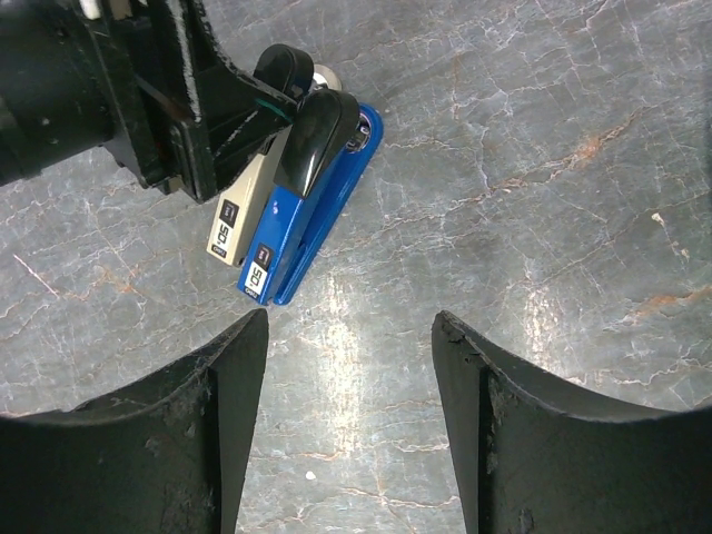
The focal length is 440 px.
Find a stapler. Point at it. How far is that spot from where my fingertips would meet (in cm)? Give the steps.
Where the fingertips would meet: pixel (347, 320), depth ≈ 14.9 cm
Stapler: pixel (337, 132), depth ≈ 24.3 cm
Ahead = object depth - fingertip depth = 24.3 - 14.9 = 9.4 cm
Right of the fingertips ≈ -0.7 cm
Down from the fingertips ≈ -9.3 cm
Total distance = √(ahead² + right² + down²) = √(9.4² + (-0.7)² + (-9.3)²) = 13.2 cm
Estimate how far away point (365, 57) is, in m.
0.299
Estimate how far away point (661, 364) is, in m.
0.254
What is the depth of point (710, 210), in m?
0.244
